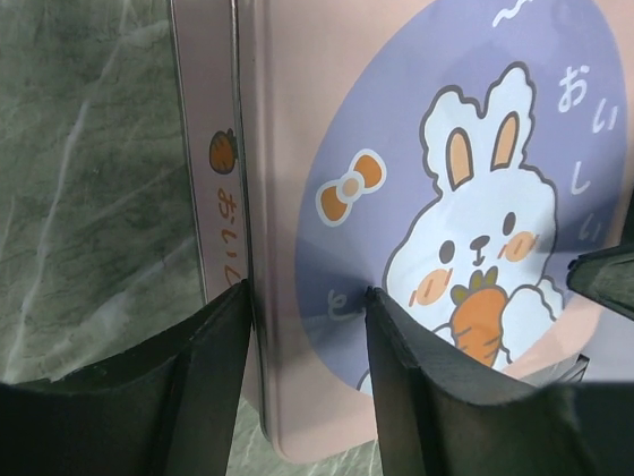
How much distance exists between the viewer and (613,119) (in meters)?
0.180

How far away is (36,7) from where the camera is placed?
0.388 feet

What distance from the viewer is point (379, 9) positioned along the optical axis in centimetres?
11.4

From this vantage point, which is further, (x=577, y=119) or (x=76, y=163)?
(x=577, y=119)

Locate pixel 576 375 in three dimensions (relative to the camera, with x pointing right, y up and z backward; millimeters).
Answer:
(442, -234, -736)

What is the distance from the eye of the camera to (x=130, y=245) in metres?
0.158

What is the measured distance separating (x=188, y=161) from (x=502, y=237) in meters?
0.123

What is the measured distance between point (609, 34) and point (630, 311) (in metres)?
0.104

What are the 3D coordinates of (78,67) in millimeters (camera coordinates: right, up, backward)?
(-69, 49, -129)

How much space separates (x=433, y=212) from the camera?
152 mm

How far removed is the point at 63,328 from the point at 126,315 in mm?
21

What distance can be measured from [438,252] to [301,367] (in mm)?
64

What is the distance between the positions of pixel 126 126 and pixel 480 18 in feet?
0.378

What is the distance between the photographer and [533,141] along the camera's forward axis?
163 mm

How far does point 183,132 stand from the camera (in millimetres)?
154

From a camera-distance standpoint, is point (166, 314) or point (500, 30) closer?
point (500, 30)

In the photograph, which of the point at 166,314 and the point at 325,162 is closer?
the point at 325,162

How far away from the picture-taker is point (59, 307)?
0.150 m

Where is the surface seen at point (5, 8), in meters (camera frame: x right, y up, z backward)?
(-0.080, 0.059, -0.115)

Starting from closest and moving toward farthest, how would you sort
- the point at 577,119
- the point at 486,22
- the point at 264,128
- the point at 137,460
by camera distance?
the point at 137,460, the point at 264,128, the point at 486,22, the point at 577,119

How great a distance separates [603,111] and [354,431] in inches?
6.48

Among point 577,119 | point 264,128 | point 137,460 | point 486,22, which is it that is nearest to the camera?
point 137,460

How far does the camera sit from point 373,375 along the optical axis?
0.408 ft
